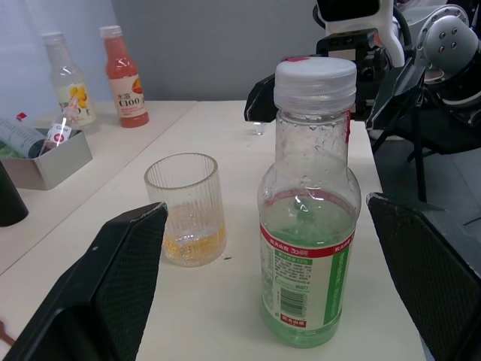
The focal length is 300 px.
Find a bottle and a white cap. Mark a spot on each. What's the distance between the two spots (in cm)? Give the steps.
Bottle: at (310, 193), depth ≈ 16.5 cm
White cap: at (313, 84), depth ≈ 13.6 cm
Gap across the image ≈ 5.2 cm
Depth gap = 16.5 - 13.6 = 2.9 cm
Distance = √(gap across the image² + depth gap²) = √(5.2² + 2.9²) = 6.0 cm
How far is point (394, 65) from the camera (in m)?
0.210
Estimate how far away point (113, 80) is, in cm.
59.3
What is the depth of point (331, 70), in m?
0.137
